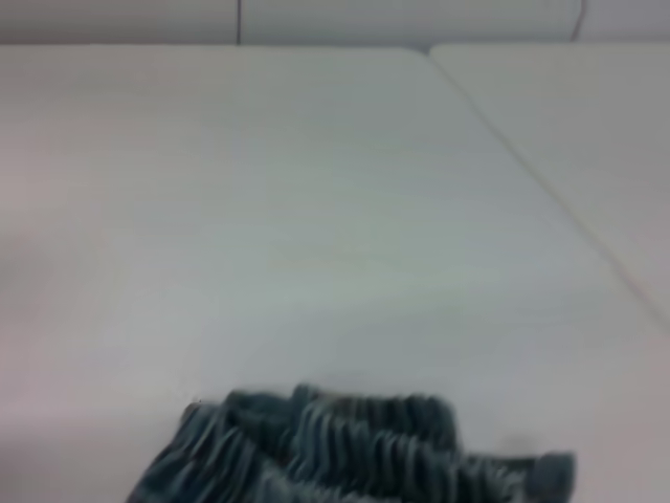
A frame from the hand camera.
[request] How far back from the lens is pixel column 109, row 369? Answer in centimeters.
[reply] 32.2
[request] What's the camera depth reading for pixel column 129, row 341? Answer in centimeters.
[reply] 33.7
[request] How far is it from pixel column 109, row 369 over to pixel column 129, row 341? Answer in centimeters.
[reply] 2.0
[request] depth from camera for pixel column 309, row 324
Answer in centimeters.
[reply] 36.3
